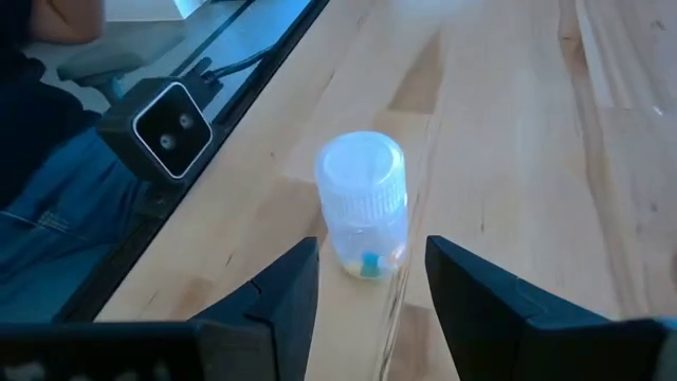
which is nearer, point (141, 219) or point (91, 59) Point (141, 219).
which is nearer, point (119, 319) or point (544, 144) Point (119, 319).
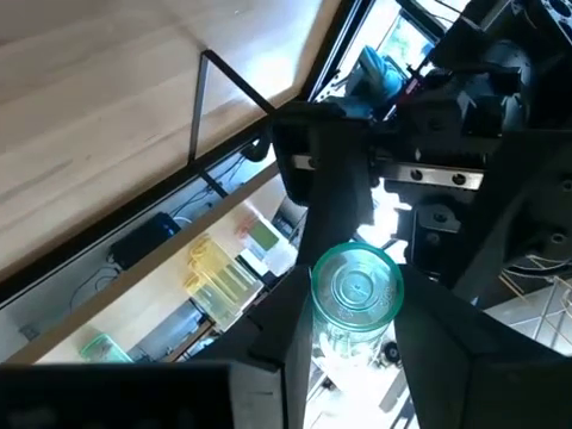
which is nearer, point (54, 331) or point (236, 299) Point (54, 331).
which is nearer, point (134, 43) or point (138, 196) Point (134, 43).
